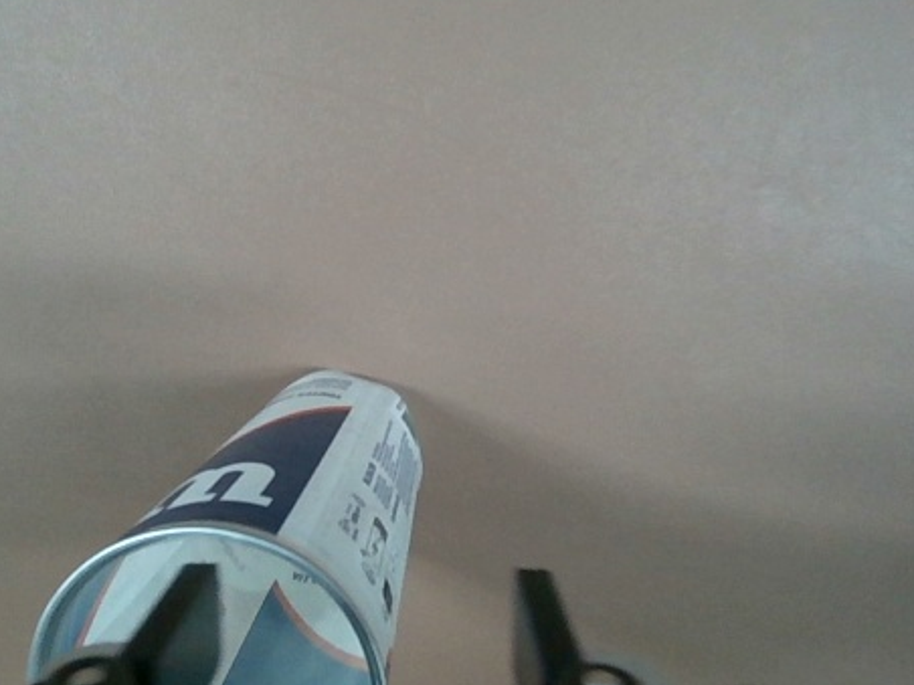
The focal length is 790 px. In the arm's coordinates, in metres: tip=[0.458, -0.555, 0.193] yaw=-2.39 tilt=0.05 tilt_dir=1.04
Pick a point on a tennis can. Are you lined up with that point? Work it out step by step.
Tennis can: at (306, 492)
Going straight down, the gripper lands at: (365, 634)
Error right in the image ≈ -0.016 m
Error up in the image ≈ 0.024 m
Image right, in the arm's axes = (cos(yaw), sin(yaw)) = (cos(-2.39), sin(-2.39)) = (-0.731, -0.683)
Image up, in the arm's axes = (-sin(yaw), cos(yaw)) = (0.683, -0.731)
Move = error right * image right + error up * image up = -0.016 * (-0.731, -0.683) + 0.024 * (0.683, -0.731) = (0.028, -0.007) m
Target = tip + move = (0.458, -0.555) + (0.028, -0.007) = (0.486, -0.562) m
Distance to move = sqrt(0.028^2 + (-0.007)^2) = 0.029 m
Lined up (within 0.02 m)? 0.029 >= 0.02, so no
